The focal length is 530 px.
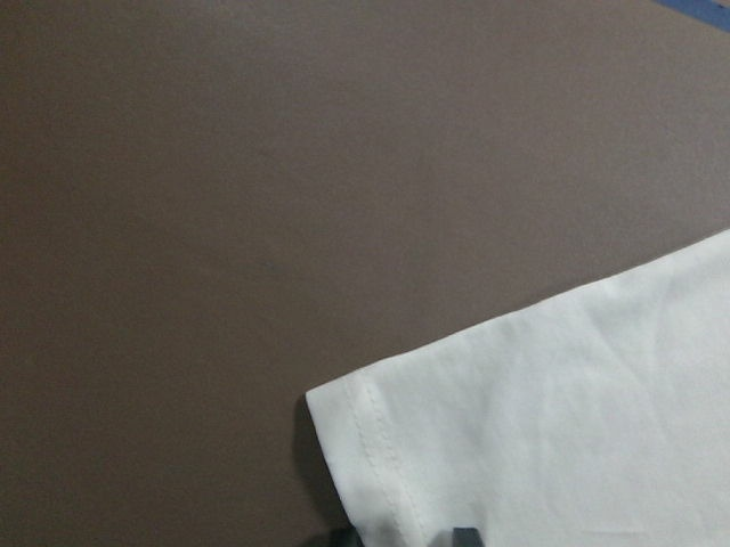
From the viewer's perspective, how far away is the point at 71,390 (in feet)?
0.529

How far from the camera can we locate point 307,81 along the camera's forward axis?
184 mm

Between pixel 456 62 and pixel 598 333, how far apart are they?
0.103 meters

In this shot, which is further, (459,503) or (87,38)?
(87,38)

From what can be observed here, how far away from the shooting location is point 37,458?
0.516 ft

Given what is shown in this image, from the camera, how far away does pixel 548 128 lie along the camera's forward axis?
181mm

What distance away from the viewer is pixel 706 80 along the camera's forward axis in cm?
18.5

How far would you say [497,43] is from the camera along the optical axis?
0.615ft

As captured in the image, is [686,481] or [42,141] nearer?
[686,481]

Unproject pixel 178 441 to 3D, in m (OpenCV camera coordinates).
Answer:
(-0.056, 0.049, 0.159)

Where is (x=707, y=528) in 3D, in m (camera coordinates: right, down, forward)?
(0.100, 0.074, 0.155)

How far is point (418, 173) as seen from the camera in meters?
0.177

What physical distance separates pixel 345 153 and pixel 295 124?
0.020m

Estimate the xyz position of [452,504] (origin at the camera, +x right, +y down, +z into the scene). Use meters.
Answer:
(0.025, 0.067, 0.156)

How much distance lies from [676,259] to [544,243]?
4.3cm

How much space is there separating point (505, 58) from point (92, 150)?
5.71 inches

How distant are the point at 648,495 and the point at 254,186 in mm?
154

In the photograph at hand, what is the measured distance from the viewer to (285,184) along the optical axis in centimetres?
17.6

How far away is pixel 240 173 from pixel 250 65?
0.132 ft

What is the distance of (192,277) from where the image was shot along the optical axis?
169 mm

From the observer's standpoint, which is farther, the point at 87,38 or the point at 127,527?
the point at 87,38
